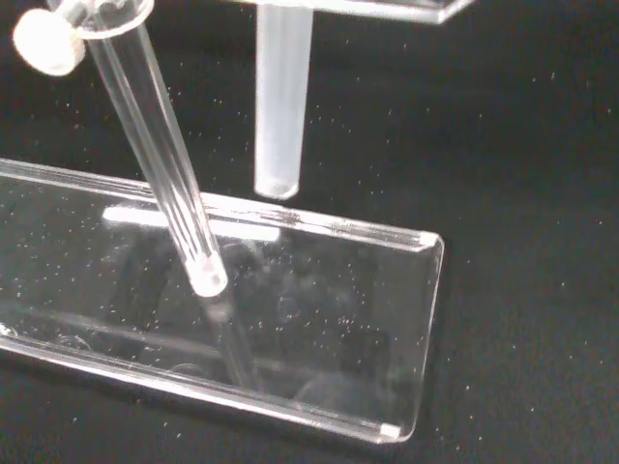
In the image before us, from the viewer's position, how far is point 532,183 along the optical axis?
0.989 feet

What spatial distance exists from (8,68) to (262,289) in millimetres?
236

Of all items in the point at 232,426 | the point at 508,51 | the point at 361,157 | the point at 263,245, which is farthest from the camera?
the point at 508,51

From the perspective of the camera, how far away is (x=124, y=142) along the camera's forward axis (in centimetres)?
33.1

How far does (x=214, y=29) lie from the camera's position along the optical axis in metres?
0.388

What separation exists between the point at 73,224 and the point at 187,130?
0.268ft

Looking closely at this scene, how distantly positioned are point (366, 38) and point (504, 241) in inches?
6.64

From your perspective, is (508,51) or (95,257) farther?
(508,51)

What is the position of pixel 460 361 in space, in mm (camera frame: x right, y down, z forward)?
(62, 54, 248)

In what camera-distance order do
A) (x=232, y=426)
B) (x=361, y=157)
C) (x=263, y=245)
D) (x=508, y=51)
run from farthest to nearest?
1. (x=508, y=51)
2. (x=361, y=157)
3. (x=263, y=245)
4. (x=232, y=426)

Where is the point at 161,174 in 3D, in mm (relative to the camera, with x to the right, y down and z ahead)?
(-51, -20, 199)

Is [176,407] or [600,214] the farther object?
[600,214]

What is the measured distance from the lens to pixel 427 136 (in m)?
0.324

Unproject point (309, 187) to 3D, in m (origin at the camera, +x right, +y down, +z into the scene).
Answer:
(-0.001, -0.024, 0.306)

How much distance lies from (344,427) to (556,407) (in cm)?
8.4

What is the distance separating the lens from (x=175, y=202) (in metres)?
0.211

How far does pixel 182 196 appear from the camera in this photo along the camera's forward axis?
209mm

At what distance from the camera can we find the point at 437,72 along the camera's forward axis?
13.91 inches

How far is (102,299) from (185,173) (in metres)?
0.097

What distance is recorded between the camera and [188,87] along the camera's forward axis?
35.6 cm

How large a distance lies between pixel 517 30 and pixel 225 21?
187mm

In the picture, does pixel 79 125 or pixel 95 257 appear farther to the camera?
pixel 79 125

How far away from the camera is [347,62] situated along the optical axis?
1.191 feet
